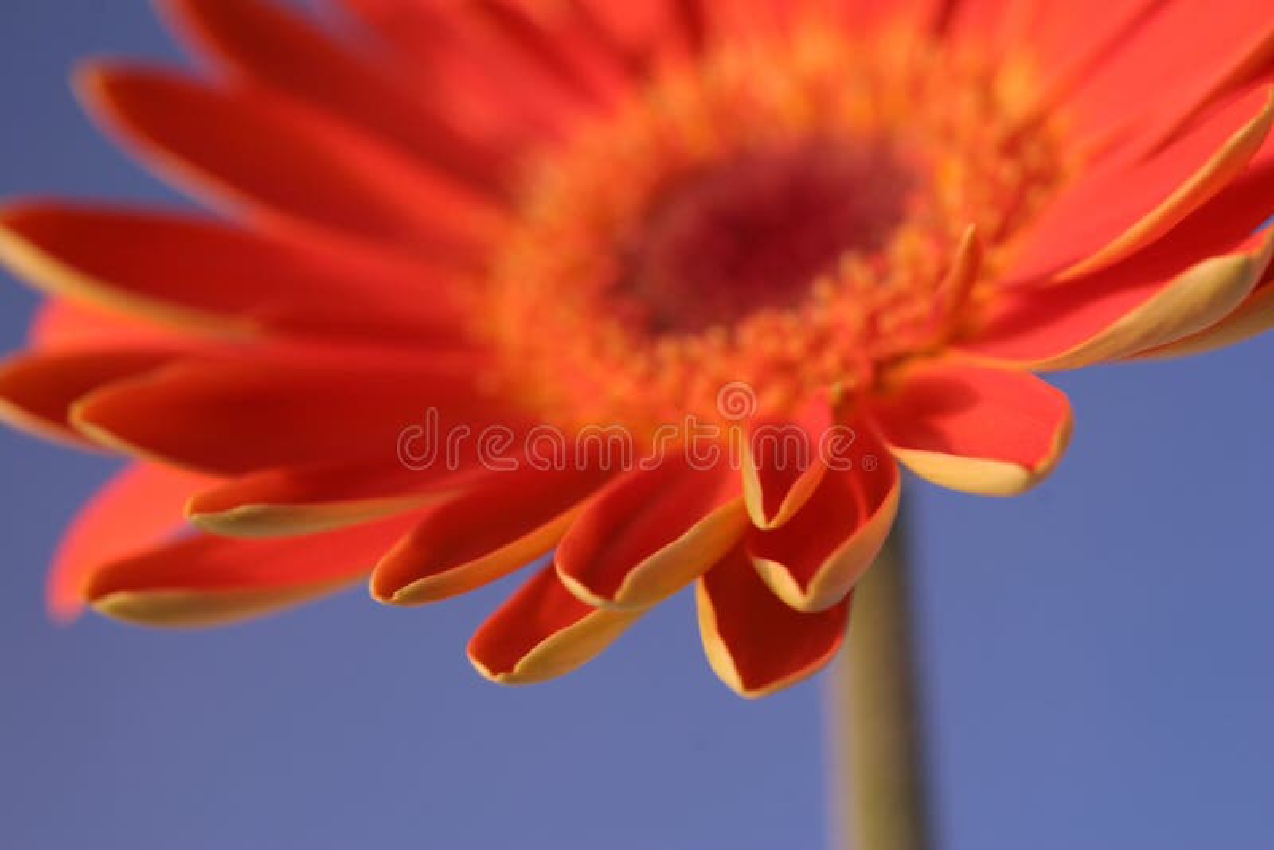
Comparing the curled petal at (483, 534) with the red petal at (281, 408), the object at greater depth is the red petal.
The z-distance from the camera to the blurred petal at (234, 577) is 5.1 inches.
